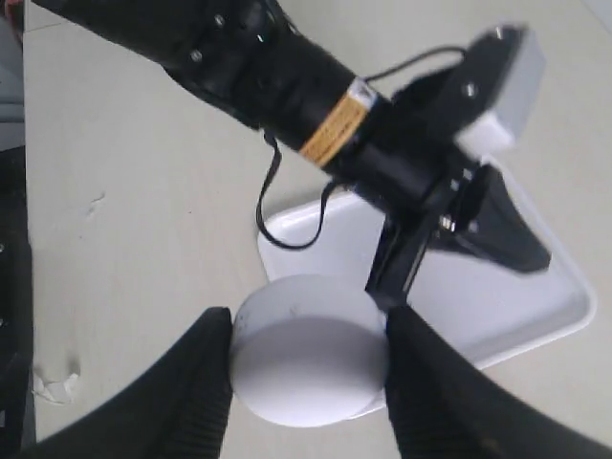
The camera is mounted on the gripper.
The depth gap between the spot at column 334, row 381 and the farther spot at column 265, row 231 is 37.8 centimetres.
Measured from the camera, the spot at column 226, row 152 is 51.1 centimetres away.
Weighing the spot at column 341, row 389 against the spot at column 47, row 362 for camera distance, the nearer is the spot at column 341, row 389.
The camera sees the spot at column 77, row 236 at a depth of 47.6 centimetres.
